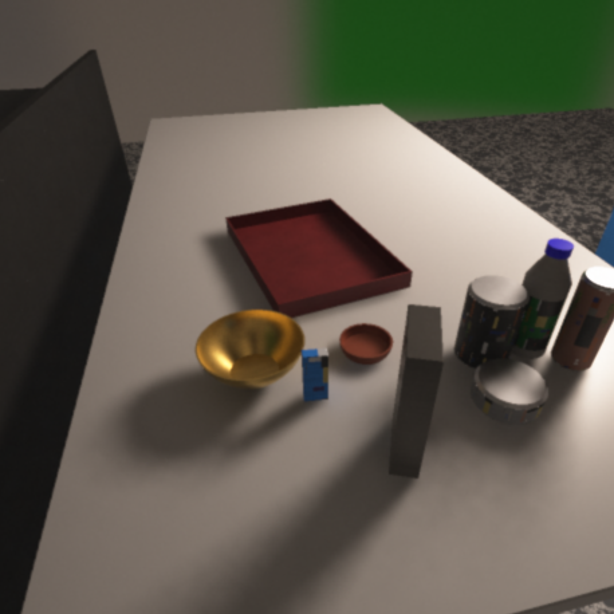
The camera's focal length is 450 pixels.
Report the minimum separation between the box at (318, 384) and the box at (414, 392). 8.3 cm
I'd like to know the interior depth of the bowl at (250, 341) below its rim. 5.0 cm
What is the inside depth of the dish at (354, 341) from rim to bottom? 1.4 cm
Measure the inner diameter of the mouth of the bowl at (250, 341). 13.3 cm
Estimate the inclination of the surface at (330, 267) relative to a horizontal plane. 0 degrees
